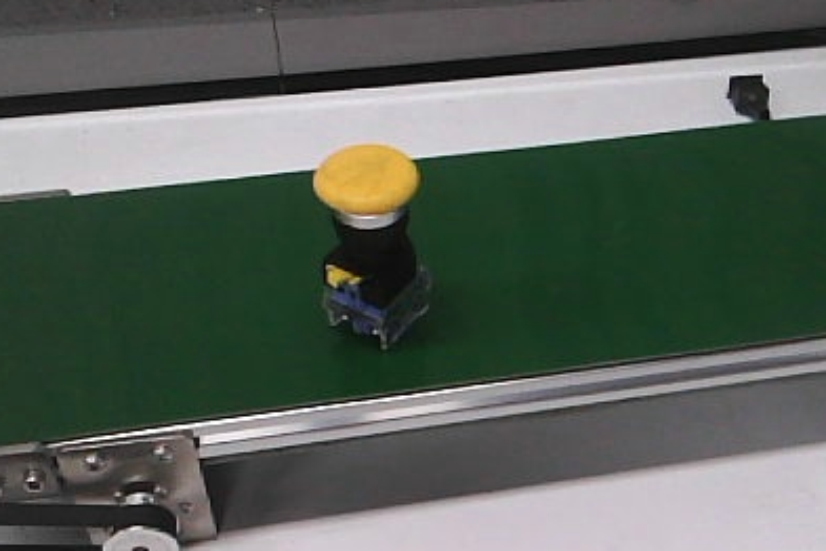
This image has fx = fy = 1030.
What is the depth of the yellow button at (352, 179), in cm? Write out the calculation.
Real size ≈ 3.8 cm
Endpoints: (314, 179), (419, 179)
Size in the image = 419 − 314 = 105 px
Distance = focal length × real size ÷ size in the image = 1030 × 3.8 ÷ 105 = 37.3 cm
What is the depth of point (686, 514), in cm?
44.7
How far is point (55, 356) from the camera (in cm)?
41.1
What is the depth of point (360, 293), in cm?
39.7
